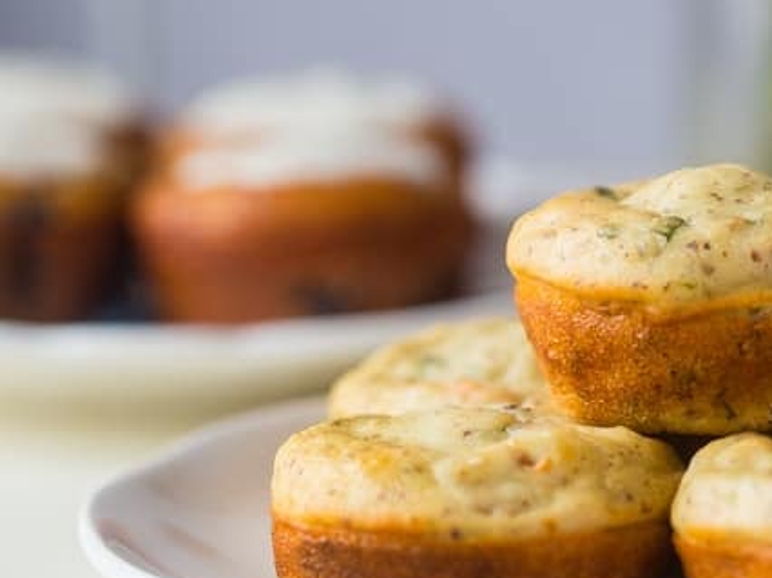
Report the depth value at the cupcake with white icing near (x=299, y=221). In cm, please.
88.8 cm
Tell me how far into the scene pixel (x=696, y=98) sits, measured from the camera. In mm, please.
957 mm
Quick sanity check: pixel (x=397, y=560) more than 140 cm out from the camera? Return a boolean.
False
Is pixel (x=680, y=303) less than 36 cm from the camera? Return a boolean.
False
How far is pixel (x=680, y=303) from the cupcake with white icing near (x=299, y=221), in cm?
28.8 cm
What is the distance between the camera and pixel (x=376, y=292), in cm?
89.7 cm
